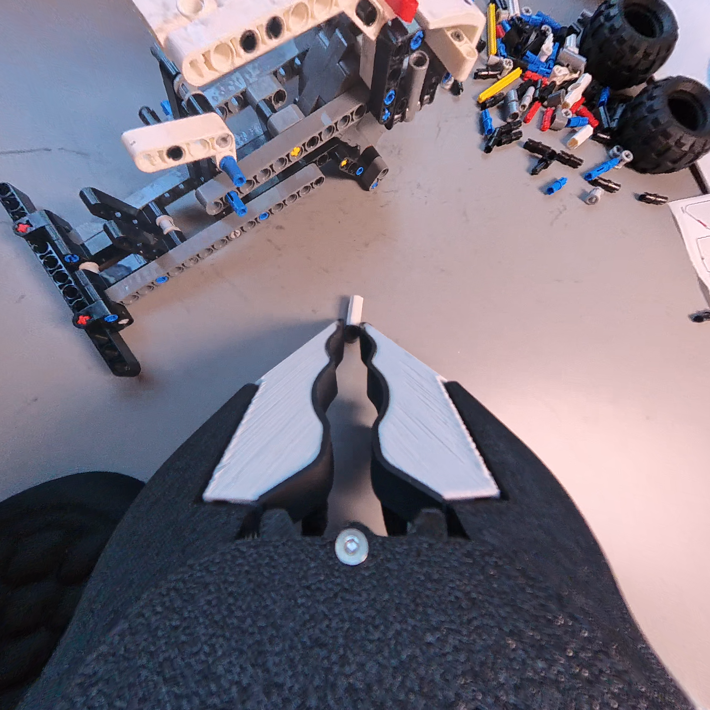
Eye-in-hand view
Q: closer to camera: the surface at column 91, row 71 or the surface at column 281, row 366?
A: surface at column 281, row 366
Q: Estimate depth: the surface at column 102, row 545. [cm] Digits only.
A: 11
Q: Find the distance between the surface at column 281, row 294 and the camera. [cm] Digits only.
A: 15
Q: Estimate the camera's range to the surface at column 54, row 435. [cm] Digits only.
A: 13
Q: What is the depth value of the surface at column 646, row 354 (cm)? Digits only.
A: 18
Q: Guess how far the surface at column 295, row 118 is from the lens. [cm] Digits only.
A: 12
